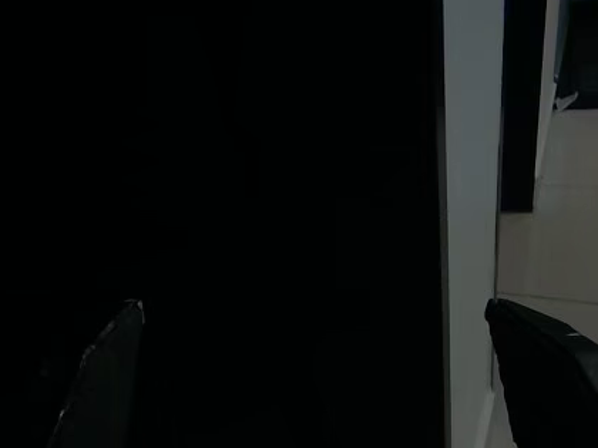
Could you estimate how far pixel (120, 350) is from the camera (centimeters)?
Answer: 9
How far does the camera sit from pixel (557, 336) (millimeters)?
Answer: 85
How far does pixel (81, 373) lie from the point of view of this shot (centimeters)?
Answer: 8
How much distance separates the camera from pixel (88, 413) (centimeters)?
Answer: 8
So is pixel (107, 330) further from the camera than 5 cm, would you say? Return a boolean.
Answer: true
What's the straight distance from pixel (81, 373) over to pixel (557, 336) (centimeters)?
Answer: 7
